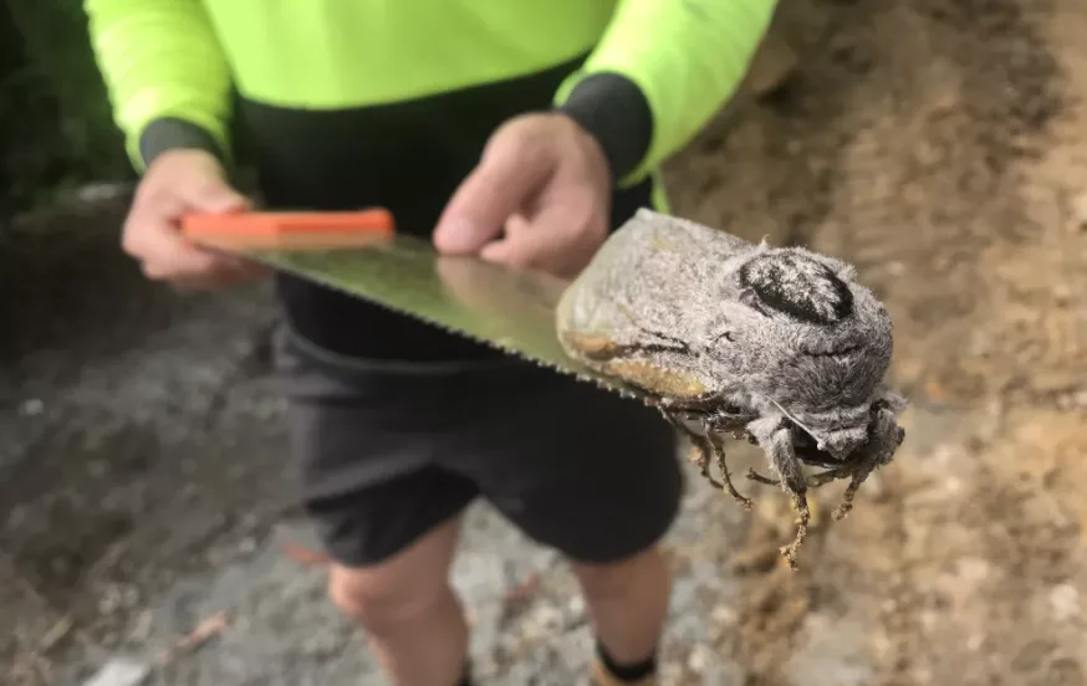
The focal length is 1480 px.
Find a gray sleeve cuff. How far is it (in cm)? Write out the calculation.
Location: (613, 118)
Edge pixels: (588, 76), (639, 163)
Apparent size = √((639 - 588)² + (163 - 76)²) = 101 px
Physical size ≈ 7.8 cm
Depth = focal length × physical size / apparent size = 1480 × 7.8 / 101 = 114.3 cm
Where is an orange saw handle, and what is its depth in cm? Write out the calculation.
Location: (289, 228)
Edge pixels: (182, 230), (393, 225)
Apparent size = √((393 - 182)² + (230 - 225)²) = 211 px
Physical size ≈ 16.3 cm
Depth = focal length × physical size / apparent size = 1480 × 16.3 / 211 = 114.3 cm
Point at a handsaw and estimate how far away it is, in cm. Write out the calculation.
Location: (406, 276)
Edge pixels: (185, 216), (637, 395)
Apparent size = √((637 - 185)² + (395 - 216)²) = 486 px
Physical size ≈ 34.5 cm
Depth = focal length × physical size / apparent size = 1480 × 34.5 / 486 = 105.1 cm
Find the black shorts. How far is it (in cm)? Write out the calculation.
Location: (475, 451)
Edge pixels: (292, 429), (680, 481)
Apparent size = √((680 - 292)² + (481 - 429)²) = 391 px
Physical size ≈ 36.5 cm
Depth = focal length × physical size / apparent size = 1480 × 36.5 / 391 = 138.2 cm
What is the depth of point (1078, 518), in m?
1.43
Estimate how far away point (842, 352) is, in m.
0.78
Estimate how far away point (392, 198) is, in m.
1.29
